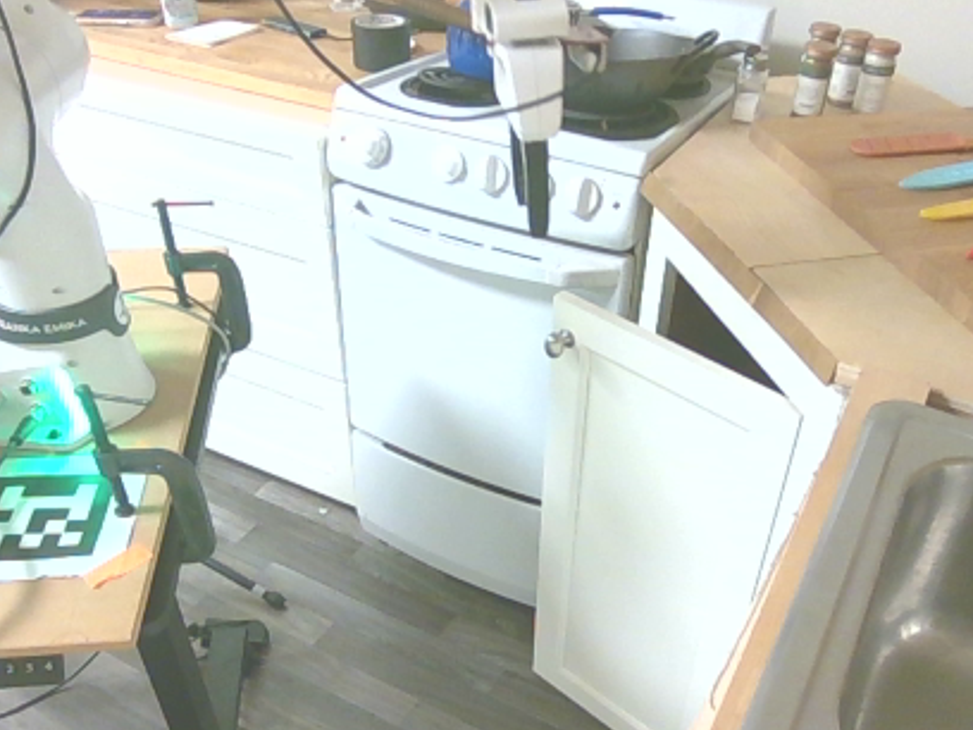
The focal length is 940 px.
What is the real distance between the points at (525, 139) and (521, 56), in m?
0.078
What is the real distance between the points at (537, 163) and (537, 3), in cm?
13.4
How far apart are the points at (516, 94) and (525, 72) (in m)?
0.019
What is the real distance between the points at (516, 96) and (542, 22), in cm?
6.1
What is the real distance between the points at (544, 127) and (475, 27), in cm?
12.4
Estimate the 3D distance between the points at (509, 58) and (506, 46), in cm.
1.2
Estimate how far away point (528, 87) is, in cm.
78.2
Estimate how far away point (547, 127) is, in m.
0.799
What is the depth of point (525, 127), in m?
0.796
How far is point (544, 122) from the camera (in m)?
0.796
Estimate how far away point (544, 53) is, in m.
0.777
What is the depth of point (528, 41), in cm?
78.1
